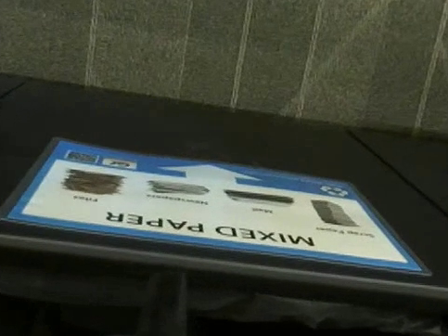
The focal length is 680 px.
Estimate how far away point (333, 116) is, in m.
1.09
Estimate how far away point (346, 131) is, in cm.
98.3
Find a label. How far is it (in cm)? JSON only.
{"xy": [100, 190], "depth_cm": 51.5}
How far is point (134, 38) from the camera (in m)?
1.02
